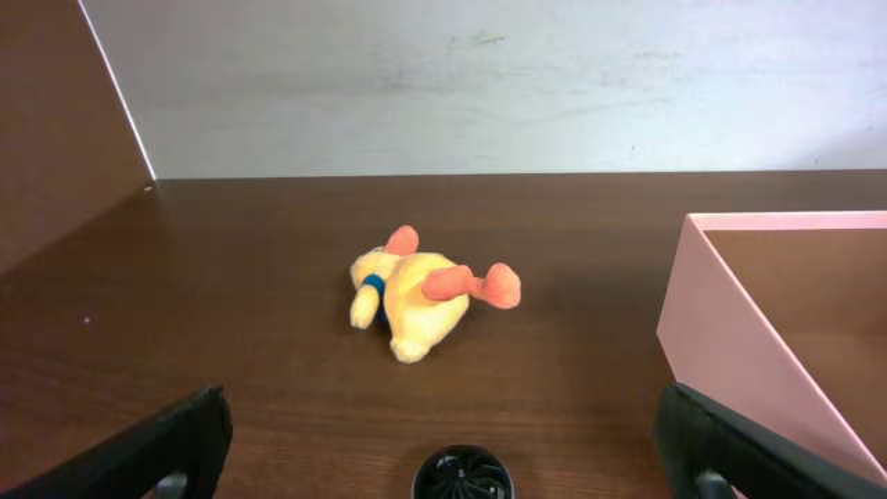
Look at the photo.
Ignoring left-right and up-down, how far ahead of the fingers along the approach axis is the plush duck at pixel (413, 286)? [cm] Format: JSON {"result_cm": 20.4}
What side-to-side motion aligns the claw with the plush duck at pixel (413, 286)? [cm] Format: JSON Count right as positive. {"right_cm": -2.2}
